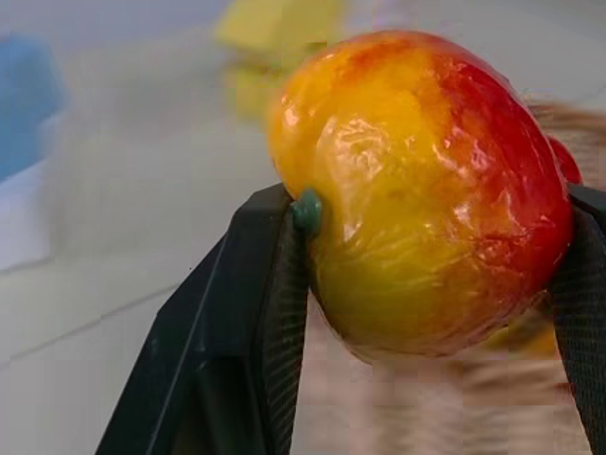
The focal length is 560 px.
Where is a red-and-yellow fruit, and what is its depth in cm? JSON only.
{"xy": [433, 173], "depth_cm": 7.7}
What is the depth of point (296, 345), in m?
0.080
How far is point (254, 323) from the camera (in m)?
0.062
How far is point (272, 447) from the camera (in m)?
0.068
